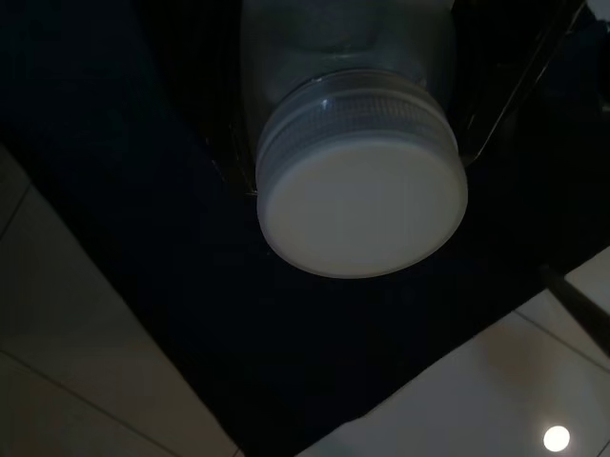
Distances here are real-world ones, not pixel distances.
The straight-line distance between the spot at (121, 398) and the spot at (99, 399) is 52 mm.
The distance between the lens and the spot at (68, 404) is 803 mm.
The distance from the camera to the spot at (121, 398) comes out to 781 mm.
The picture puts the spot at (44, 424) at a depth of 810 mm.
Measured from the camera, the spot at (27, 404) is 812 mm away.
Along the camera's viewing axis, the spot at (99, 399) is 791 mm out.
